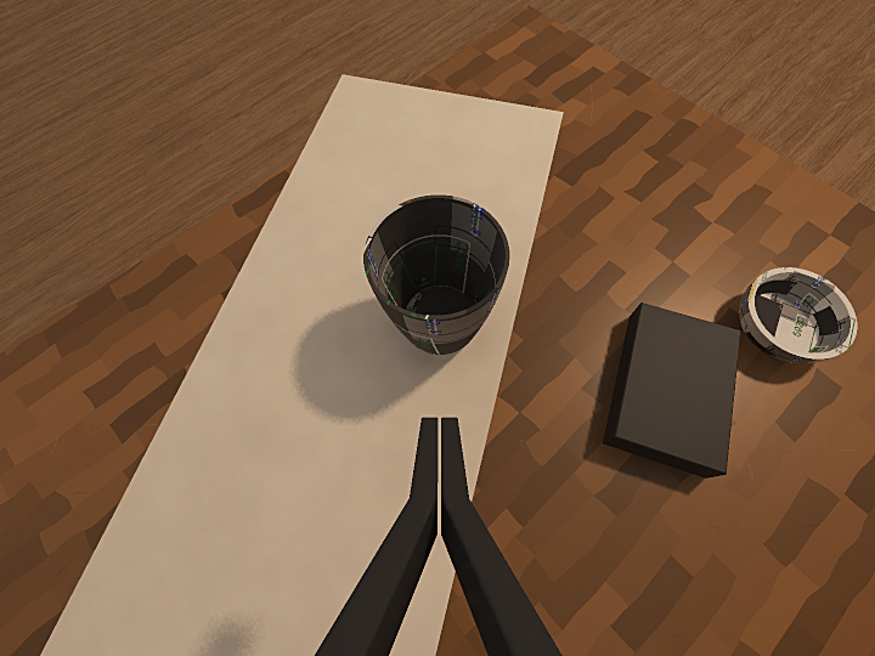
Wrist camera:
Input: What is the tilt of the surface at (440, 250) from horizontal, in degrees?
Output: 81
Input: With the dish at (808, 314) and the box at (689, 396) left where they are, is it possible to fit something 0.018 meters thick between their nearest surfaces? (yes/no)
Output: no
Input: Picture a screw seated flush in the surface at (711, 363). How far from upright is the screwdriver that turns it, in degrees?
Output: 0
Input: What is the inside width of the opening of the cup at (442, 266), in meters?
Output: 0.075
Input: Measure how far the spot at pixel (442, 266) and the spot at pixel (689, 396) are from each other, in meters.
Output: 0.177
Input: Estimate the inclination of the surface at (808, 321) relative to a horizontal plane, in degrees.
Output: 1
